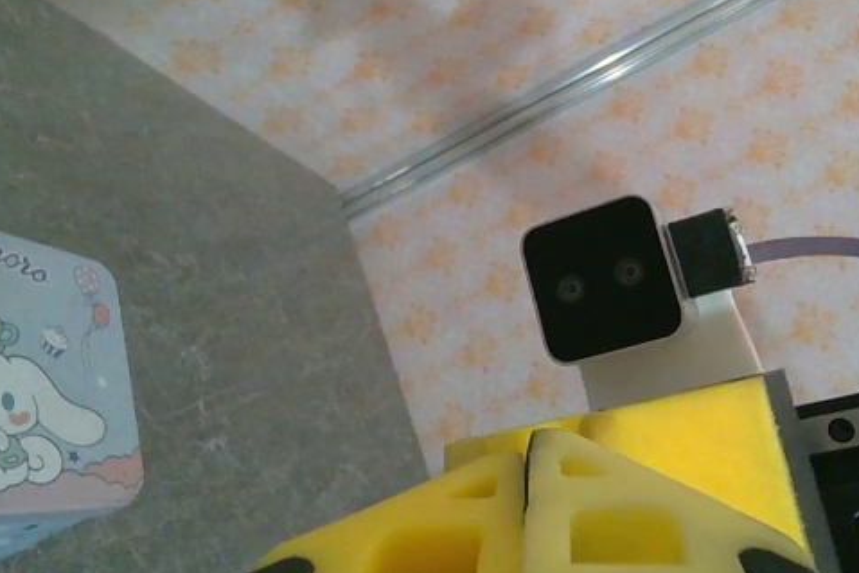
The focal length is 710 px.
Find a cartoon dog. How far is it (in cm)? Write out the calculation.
Position in the image: (0, 396)
Endpoints: (28, 360), (28, 480)
Size in the image = 480 - 360 = 120 px
Actual size ≈ 5.2 cm
Distance from the camera = focal length × actual size / size in the image = 710 × 5.2 / 120 = 30.8 cm
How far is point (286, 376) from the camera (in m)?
0.63
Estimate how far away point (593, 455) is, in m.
0.09
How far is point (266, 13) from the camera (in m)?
0.68
